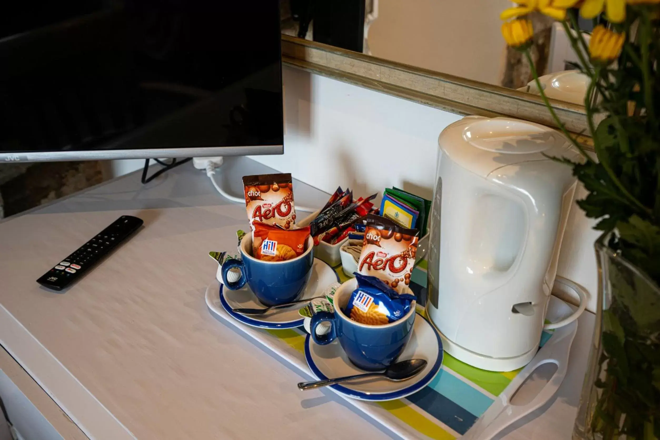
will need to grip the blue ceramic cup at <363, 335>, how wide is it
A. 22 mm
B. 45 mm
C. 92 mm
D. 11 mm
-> C
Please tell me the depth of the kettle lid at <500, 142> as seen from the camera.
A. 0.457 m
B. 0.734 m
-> B
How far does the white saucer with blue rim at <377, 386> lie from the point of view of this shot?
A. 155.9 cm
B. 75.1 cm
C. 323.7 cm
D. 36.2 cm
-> B
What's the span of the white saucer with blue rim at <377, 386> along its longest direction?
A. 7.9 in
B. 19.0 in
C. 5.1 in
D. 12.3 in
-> C
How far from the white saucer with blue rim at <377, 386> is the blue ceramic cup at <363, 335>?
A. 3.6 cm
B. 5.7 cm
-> B
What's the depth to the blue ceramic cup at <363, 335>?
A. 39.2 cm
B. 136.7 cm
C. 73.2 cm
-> C
